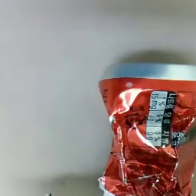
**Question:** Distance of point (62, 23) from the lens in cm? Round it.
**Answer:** 15 cm

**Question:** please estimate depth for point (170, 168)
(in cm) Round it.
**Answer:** 11 cm

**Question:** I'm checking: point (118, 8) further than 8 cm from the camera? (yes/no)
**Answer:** yes

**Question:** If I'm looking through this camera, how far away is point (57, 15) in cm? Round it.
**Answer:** 15 cm

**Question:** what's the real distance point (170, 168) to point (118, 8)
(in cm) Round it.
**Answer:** 9 cm

